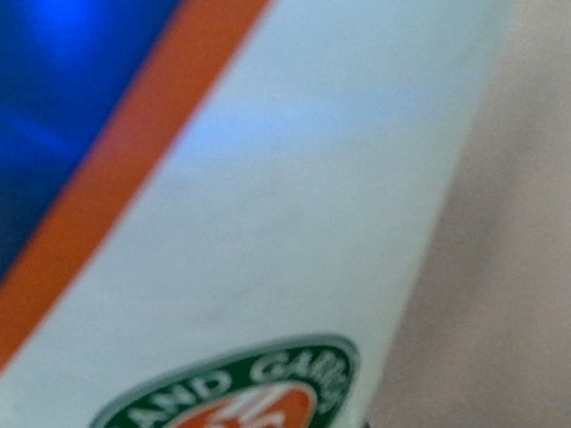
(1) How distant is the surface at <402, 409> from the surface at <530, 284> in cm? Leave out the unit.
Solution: 7.4
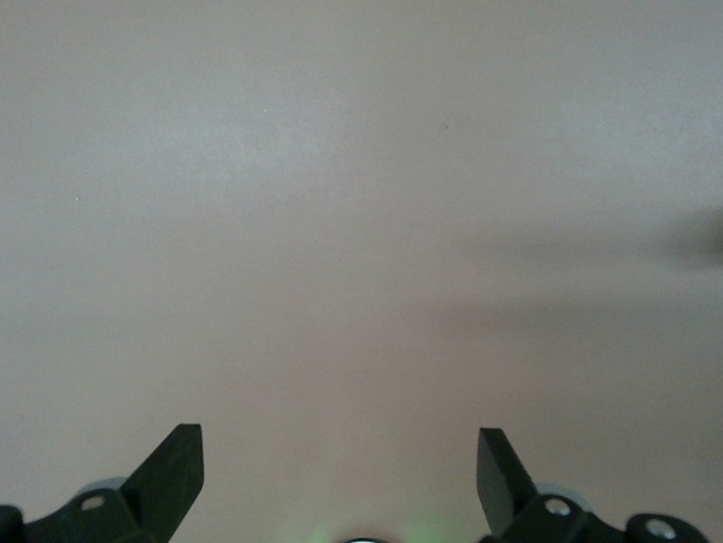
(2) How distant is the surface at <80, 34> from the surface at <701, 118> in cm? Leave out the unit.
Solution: 79.8
